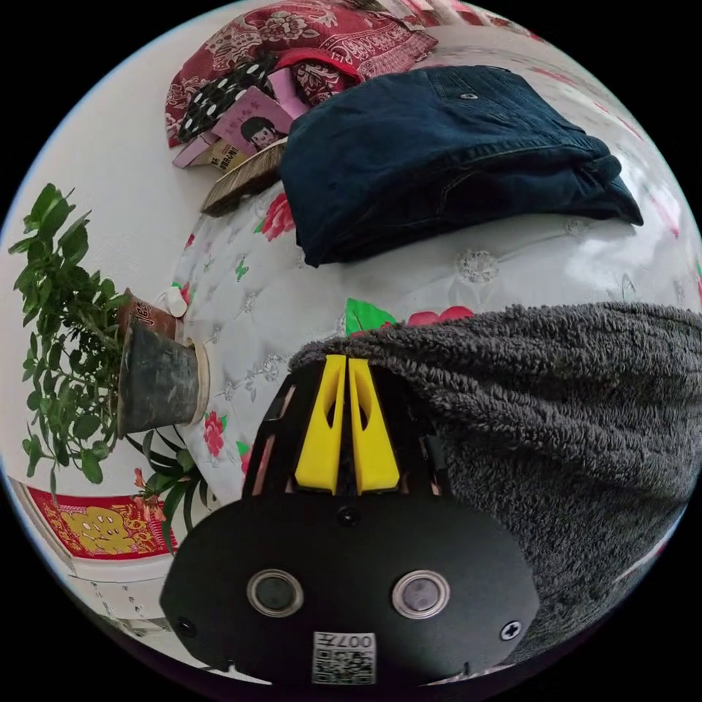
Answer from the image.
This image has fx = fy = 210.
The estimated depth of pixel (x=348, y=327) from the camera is 169 mm.
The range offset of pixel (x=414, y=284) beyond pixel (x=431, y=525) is 105 mm.
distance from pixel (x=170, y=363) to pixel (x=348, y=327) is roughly 268 mm
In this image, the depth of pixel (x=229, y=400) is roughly 250 mm.
